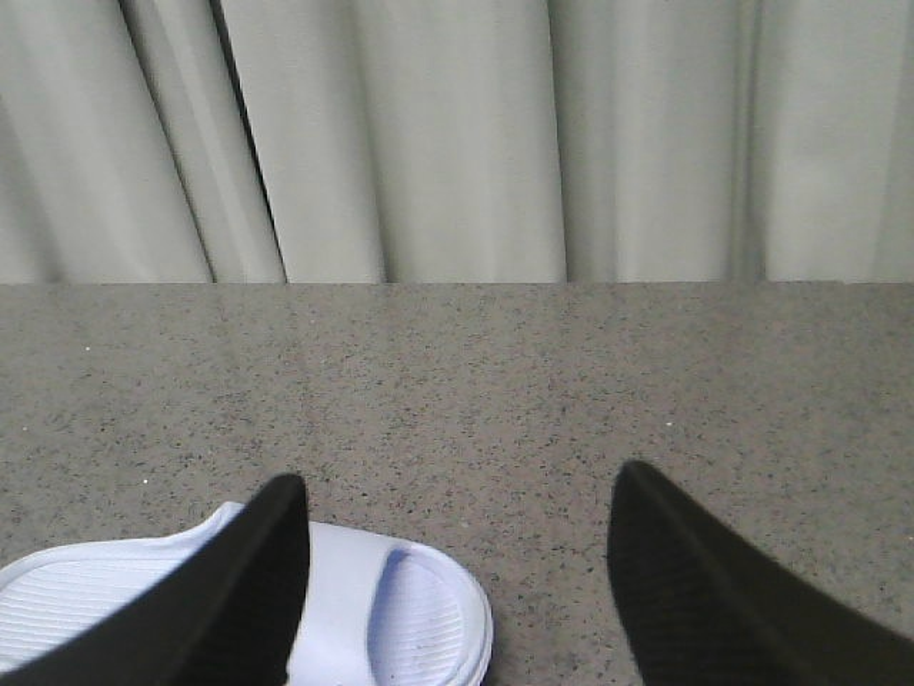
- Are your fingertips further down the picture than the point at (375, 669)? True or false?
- False
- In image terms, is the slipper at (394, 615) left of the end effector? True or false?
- True
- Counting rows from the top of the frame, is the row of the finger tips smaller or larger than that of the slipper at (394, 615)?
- Smaller
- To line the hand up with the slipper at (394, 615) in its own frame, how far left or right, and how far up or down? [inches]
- Left by 1.1 inches, down by 6.1 inches
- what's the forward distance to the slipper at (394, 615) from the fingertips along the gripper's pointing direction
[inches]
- Around 5.8 inches
